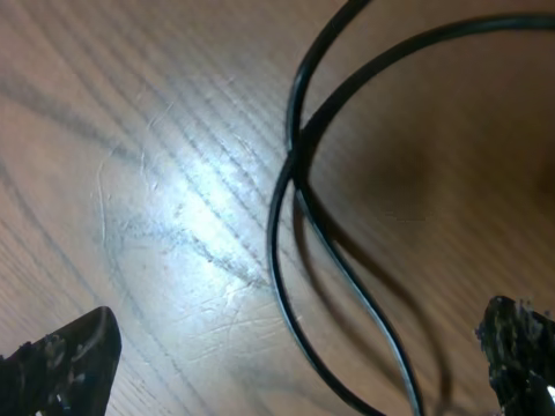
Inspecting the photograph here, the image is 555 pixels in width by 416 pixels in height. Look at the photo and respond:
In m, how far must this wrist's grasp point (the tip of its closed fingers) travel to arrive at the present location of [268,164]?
0.08

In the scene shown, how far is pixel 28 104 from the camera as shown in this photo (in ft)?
0.57

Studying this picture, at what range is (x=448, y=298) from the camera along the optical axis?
0.15 m

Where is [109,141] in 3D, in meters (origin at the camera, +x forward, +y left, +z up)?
(0.169, 0.075, 0.030)

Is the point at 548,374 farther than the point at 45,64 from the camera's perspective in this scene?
No

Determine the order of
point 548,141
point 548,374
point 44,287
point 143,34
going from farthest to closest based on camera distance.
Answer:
point 44,287, point 143,34, point 548,141, point 548,374

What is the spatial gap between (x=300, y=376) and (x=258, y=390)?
0.02 metres

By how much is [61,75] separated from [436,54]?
15.5 cm

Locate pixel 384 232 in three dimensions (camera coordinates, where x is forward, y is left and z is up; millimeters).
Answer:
(148, -43, -10)

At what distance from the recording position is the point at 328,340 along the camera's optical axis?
0.17 m

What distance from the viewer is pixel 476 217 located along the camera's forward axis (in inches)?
5.40

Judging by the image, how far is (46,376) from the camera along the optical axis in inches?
2.86

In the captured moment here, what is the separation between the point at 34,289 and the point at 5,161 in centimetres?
6.9

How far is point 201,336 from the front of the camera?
183mm

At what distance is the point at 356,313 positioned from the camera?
159 mm

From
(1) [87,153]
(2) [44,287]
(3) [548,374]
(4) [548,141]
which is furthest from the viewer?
(2) [44,287]

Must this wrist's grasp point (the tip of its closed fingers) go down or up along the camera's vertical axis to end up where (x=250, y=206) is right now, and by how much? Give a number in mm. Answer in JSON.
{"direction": "up", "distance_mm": 35}

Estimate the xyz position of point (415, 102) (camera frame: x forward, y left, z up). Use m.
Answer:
(0.133, -0.050, 0.038)

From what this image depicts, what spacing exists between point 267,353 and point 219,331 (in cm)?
2.5

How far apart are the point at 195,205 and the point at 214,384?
0.09 meters

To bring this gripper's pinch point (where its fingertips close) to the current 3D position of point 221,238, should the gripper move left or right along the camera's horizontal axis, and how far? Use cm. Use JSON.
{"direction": "left", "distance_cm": 2.8}

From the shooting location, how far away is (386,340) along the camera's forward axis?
0.518ft

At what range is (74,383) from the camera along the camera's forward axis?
0.08 meters

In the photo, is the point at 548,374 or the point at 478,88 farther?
the point at 478,88

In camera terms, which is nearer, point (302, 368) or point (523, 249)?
point (523, 249)

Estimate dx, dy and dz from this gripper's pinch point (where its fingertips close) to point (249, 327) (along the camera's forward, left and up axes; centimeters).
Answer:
(8.0, 1.6, -2.1)

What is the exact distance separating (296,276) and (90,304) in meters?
0.11
